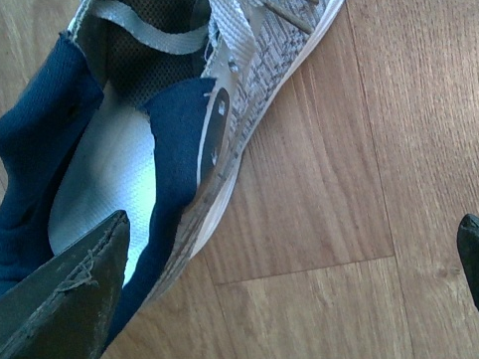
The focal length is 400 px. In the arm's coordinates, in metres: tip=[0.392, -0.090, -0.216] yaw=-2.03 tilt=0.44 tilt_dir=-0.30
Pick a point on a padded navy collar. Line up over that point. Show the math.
Padded navy collar: pixel (44, 132)
Going straight down, the gripper lands at: (291, 160)
Offset right in the image: about -0.069 m
Offset up in the image: about 0.022 m
Image right, in the arm's axes = (cos(yaw), sin(yaw)) = (cos(-2.03), sin(-2.03)) = (-0.443, -0.896)
Image up, in the arm's axes = (-sin(yaw), cos(yaw)) = (0.896, -0.443)
Move = offset right * image right + offset up * image up = -0.069 * (-0.443, -0.896) + 0.022 * (0.896, -0.443) = (0.050, 0.052) m
Target = tip + move = (0.392, -0.090) + (0.050, 0.052) = (0.442, -0.038) m
Length of the move = sqrt(0.050^2 + 0.052^2) = 0.072 m
Lined up to begin with (within 0.02 m)? 0.072 >= 0.02, so no
